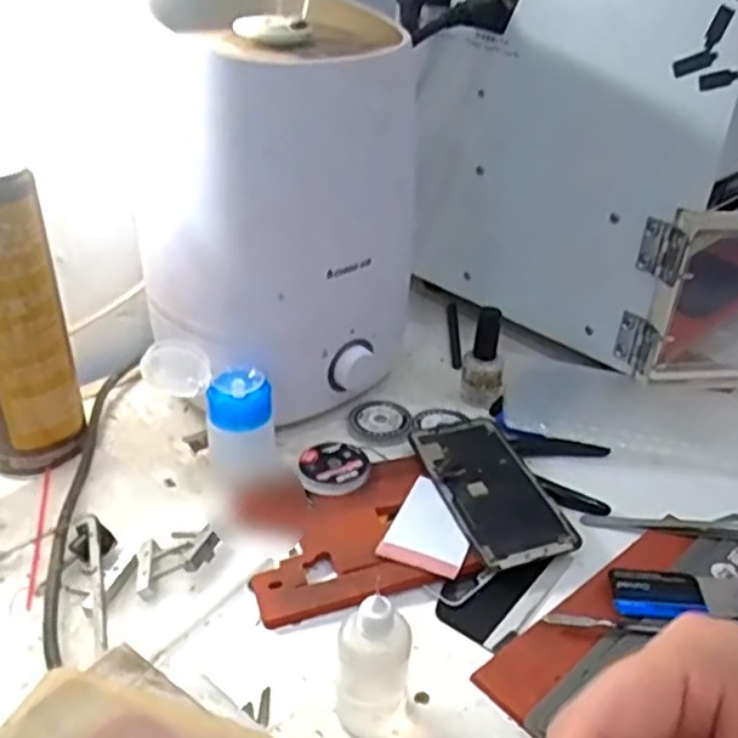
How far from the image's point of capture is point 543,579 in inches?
17.87

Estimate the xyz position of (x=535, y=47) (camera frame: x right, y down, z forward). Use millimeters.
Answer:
(122, -233, 573)

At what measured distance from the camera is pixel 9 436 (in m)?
0.509

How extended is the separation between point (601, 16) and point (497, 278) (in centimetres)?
22.1

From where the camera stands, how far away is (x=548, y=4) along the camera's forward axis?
55.3cm

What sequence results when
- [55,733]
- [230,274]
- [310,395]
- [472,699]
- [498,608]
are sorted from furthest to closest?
[310,395], [230,274], [498,608], [472,699], [55,733]

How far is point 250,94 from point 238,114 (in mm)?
13

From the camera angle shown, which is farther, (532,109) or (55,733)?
(532,109)

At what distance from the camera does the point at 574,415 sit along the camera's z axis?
1.796 ft

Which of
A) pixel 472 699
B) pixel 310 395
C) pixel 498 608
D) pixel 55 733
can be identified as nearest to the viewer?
pixel 55 733

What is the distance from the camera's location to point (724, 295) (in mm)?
737

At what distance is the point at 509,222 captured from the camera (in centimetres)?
64.3

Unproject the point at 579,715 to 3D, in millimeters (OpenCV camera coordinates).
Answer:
(51, 84, 180)

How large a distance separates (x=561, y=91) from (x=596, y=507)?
302 mm

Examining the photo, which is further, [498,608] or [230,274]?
[230,274]

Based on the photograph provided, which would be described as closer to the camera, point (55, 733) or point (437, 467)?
point (55, 733)

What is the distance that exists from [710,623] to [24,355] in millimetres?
425

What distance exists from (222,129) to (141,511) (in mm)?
232

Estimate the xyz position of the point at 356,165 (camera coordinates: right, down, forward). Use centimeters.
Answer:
(-0.7, -12.6, 49.7)

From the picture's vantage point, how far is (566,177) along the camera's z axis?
1.928 ft

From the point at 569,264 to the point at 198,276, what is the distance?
0.292 meters

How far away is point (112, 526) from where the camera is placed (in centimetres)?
47.1

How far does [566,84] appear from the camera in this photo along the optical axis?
565 mm
